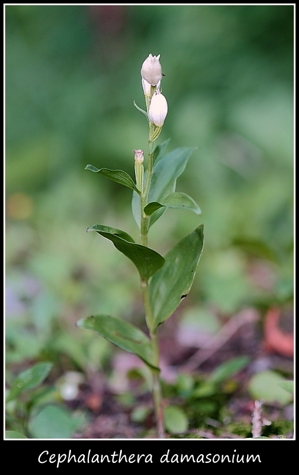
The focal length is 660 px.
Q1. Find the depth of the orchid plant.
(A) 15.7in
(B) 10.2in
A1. A

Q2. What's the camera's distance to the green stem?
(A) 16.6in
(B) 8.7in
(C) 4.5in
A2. A

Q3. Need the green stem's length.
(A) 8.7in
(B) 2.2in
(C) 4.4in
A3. A

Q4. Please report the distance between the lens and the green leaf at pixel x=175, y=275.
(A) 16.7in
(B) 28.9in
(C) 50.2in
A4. A

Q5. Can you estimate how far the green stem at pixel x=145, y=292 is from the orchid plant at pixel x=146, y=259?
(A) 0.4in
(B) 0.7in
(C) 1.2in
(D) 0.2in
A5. C

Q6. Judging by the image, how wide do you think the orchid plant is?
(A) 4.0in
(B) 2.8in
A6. B

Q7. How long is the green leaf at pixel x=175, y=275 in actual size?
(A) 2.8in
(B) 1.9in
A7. A

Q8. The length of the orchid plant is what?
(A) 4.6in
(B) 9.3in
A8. B

